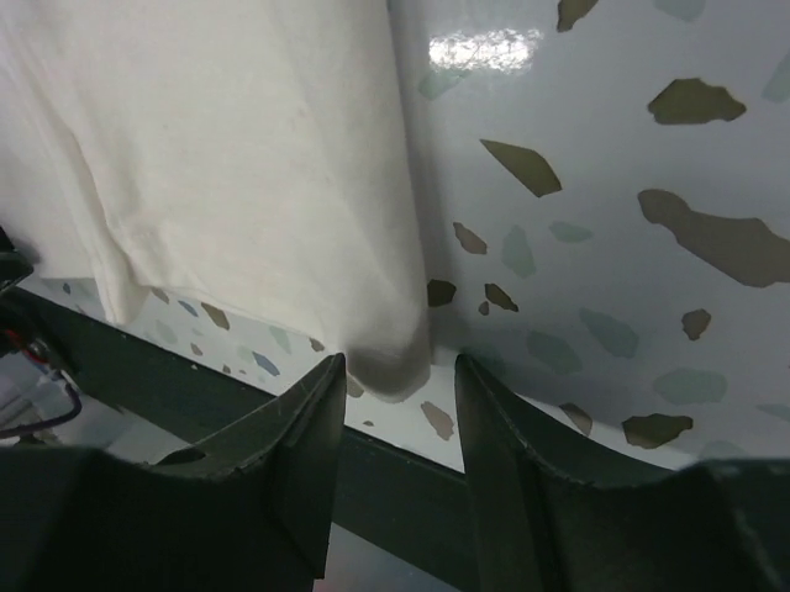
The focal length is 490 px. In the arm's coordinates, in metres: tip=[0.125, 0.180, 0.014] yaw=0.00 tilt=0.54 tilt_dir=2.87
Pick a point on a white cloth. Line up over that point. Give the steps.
White cloth: pixel (204, 148)
Where the gripper would land: (400, 362)
Error right in the picture ≈ -0.069 m
Error up in the picture ≈ 0.052 m
Picture right, in the arm's axes = (cos(yaw), sin(yaw)) = (cos(0.00), sin(0.00)) = (1.000, 0.000)
Picture up, in the arm's axes = (-sin(yaw), cos(yaw)) = (0.000, 1.000)
Move = error right · picture right + error up · picture up = -0.069 · (1.000, 0.000) + 0.052 · (0.000, 1.000) = (-0.069, 0.052) m
Goal = tip + move = (0.125, 0.180) + (-0.069, 0.052) = (0.056, 0.232) m
Length of the move = √((-0.069)² + 0.052²) = 0.086 m
Already lined up (within 0.02 m)? 0.086 ≥ 0.02, so no
